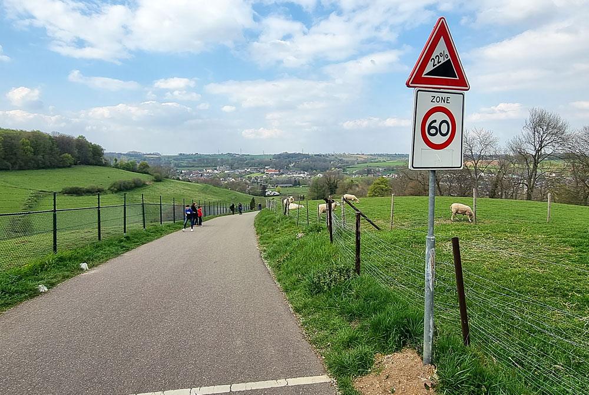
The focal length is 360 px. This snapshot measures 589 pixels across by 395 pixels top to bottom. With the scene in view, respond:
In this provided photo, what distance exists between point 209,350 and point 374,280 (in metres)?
2.79

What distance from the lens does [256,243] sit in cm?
1350

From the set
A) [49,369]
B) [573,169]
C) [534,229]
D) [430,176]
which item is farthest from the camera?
[573,169]

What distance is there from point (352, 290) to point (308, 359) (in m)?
1.73

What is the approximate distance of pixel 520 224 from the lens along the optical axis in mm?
13531

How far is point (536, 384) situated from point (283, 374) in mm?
2273

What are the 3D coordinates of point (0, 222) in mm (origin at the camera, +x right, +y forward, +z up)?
(-7529, 9359, -642)

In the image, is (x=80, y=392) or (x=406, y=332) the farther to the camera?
(x=406, y=332)

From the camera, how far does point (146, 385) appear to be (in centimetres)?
341

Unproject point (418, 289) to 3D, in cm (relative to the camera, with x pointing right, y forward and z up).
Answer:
(195, 574, -144)

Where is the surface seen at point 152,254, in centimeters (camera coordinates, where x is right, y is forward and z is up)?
(-426, 1092, -172)

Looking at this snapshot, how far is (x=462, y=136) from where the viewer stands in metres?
3.15

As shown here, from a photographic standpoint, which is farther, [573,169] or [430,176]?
[573,169]

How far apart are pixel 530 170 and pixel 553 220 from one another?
106ft

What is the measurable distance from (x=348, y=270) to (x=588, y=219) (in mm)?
17811

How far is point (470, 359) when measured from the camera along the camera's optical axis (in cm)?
333

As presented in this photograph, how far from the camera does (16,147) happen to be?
57.2m

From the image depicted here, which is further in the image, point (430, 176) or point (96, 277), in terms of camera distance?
point (96, 277)

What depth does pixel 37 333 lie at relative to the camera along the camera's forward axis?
184 inches

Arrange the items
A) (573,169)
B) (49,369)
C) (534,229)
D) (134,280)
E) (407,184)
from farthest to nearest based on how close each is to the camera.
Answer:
(407,184)
(573,169)
(534,229)
(134,280)
(49,369)

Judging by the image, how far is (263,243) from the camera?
520 inches

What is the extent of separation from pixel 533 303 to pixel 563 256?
456 cm

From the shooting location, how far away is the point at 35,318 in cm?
529
